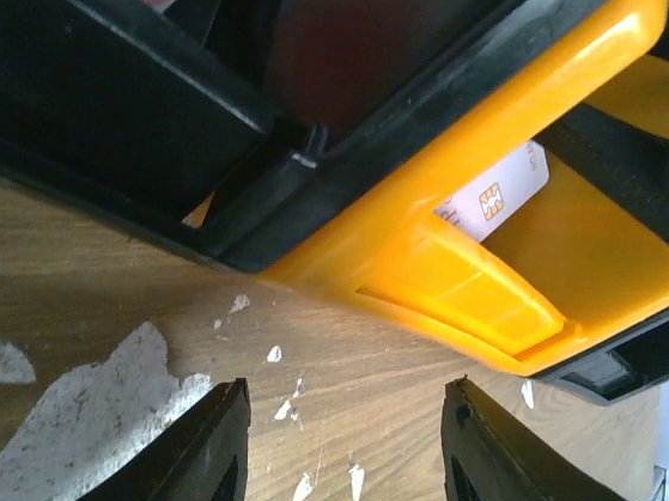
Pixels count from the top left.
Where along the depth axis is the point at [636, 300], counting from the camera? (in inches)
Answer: 5 inches
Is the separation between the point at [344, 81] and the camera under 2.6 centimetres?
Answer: no
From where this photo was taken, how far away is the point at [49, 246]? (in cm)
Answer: 8 centimetres
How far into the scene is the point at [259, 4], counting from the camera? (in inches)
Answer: 3 inches
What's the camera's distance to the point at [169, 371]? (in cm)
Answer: 10 centimetres
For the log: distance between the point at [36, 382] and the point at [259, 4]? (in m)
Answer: 0.08 metres
